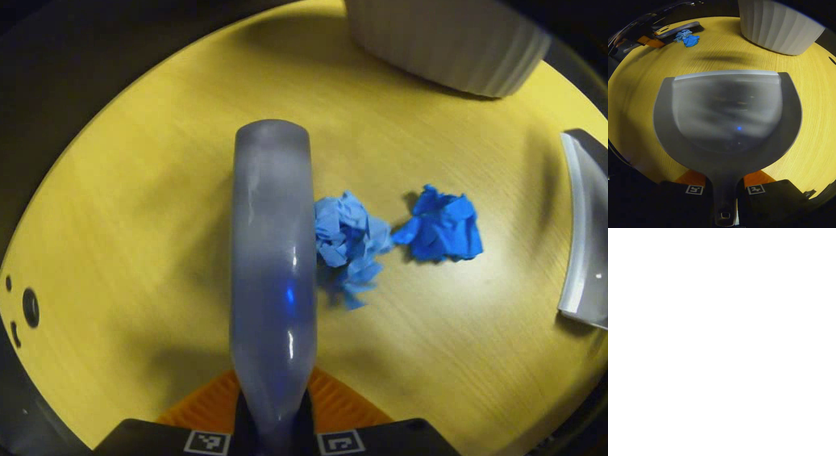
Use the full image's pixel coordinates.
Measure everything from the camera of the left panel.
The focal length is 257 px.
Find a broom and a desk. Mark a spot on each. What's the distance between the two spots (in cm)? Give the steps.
Broom: pixel (272, 263), depth ≈ 10.7 cm
Desk: pixel (137, 222), depth ≈ 17.8 cm
Difference across the image ≈ 10.9 cm
Depth difference = 17.8 - 10.7 = 7.1 cm
Distance = sqrt(difference across the image^2 + depth difference^2) = sqrt(10.9^2 + 7.1^2) = 13.0 cm
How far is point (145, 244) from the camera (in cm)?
17.4
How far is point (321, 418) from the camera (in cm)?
8.6
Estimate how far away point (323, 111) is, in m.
0.16
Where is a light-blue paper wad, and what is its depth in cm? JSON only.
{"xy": [347, 243], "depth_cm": 12.5}
